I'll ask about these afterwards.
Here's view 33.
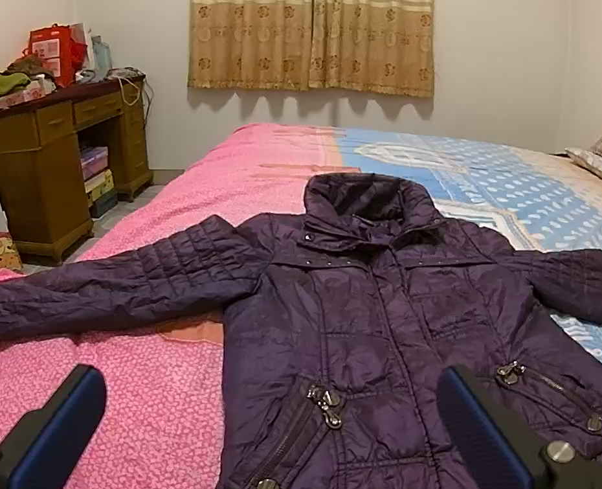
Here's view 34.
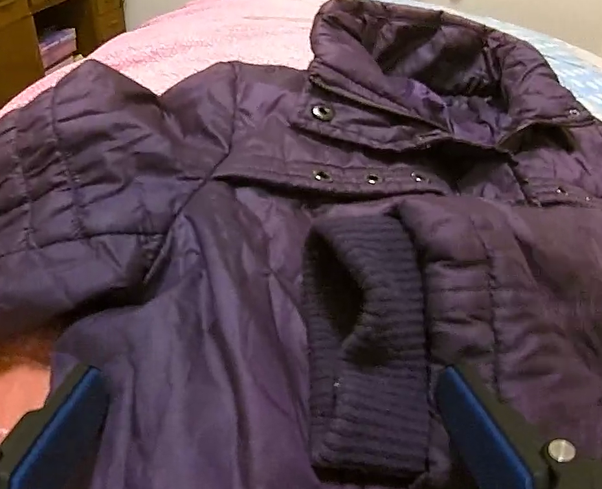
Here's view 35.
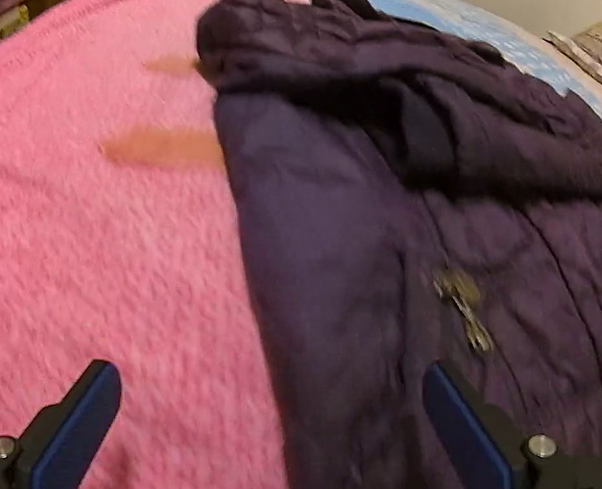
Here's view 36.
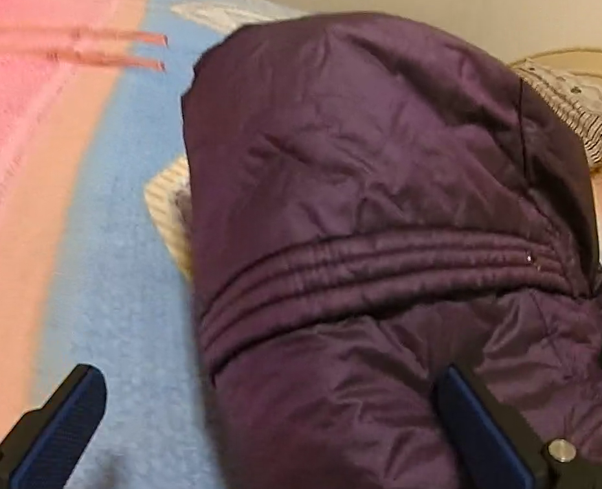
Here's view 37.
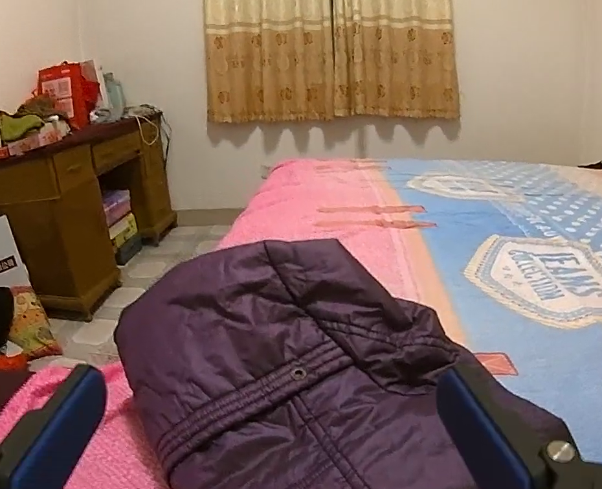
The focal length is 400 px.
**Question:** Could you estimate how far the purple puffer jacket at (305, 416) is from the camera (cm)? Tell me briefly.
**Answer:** 22 cm, roughly.

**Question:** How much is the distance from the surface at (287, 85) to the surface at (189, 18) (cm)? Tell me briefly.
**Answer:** Straight line: 70 cm.

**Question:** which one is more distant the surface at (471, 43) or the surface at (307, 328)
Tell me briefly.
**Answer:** The farther one is the surface at (471, 43).

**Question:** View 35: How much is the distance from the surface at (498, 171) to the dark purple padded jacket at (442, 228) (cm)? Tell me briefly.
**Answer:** Somewhere around 7 cm.

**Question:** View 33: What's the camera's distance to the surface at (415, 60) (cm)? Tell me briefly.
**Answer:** The camera is 196 cm from the surface at (415, 60).

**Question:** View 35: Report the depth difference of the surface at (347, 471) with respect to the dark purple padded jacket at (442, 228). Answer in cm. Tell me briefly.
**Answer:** That's about -9 cm.

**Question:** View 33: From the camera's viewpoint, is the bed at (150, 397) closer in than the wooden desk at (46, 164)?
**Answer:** Yes

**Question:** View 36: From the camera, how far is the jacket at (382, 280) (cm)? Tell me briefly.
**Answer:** Close to 12 cm.

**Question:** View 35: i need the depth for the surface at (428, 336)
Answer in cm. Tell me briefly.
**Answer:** I'd say 15 cm.

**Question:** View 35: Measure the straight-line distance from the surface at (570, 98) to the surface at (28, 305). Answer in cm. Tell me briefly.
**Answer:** ~58 cm

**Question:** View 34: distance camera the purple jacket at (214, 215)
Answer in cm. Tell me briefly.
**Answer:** Its depth is about 14 cm.

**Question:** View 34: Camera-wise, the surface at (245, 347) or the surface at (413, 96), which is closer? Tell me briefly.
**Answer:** The surface at (245, 347) is nearer the lens.

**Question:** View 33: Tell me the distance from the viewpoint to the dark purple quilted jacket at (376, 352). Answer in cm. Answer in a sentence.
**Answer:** The dark purple quilted jacket at (376, 352) sits about 36 cm away.

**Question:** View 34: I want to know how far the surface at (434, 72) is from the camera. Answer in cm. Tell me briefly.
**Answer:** Depth: 31 cm.

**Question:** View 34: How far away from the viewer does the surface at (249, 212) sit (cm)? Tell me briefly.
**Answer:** 15 cm.

